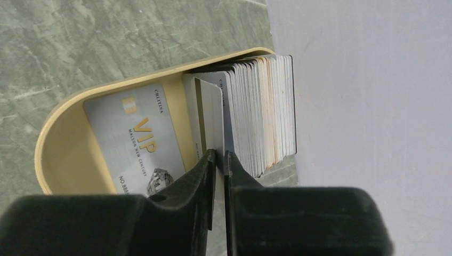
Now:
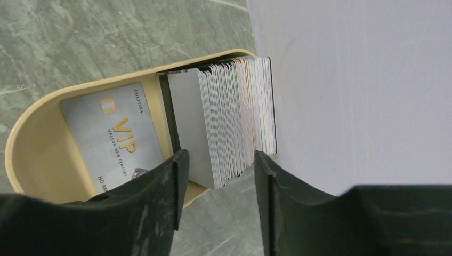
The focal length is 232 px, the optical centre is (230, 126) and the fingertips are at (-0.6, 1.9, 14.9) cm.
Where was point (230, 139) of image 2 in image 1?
[253, 139]
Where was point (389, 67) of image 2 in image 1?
[417, 65]
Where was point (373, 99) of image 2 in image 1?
[398, 98]
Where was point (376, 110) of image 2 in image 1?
[400, 109]
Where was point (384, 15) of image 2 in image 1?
[414, 10]
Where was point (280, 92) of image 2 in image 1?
[299, 90]
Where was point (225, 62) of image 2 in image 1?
[247, 61]
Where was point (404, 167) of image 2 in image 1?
[429, 169]
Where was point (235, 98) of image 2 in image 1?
[257, 98]
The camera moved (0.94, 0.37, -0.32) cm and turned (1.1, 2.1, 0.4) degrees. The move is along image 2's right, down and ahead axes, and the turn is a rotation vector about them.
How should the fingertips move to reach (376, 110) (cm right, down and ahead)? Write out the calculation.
Same point in image 1: (400, 109)
Lens distortion: small, but the parallax is too slight for a reliable depth
Estimated depth ≈ 20.7 cm
Right of the camera ≈ 13.2 cm
Down from the camera ≈ -1.5 cm
From the fingertips = (right, down, depth) - fingertips = (13.2, -1.5, 20.7) - (-0.6, 1.9, 14.9) = (13.8, -3.4, 5.8) cm
If I closed now, would that point be between the fingertips? no
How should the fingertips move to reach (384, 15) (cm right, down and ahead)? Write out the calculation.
Same point in image 1: (414, 10)
Lens distortion: small, but the parallax is too slight for a reliable depth
Estimated depth ≈ 17.5 cm
Right of the camera ≈ 11.8 cm
Down from the camera ≈ -8.5 cm
From the fingertips = (right, down, depth) - fingertips = (11.8, -8.5, 17.5) - (-0.6, 1.9, 14.9) = (12.4, -10.4, 2.6) cm
If I closed now, would that point be between the fingertips? no
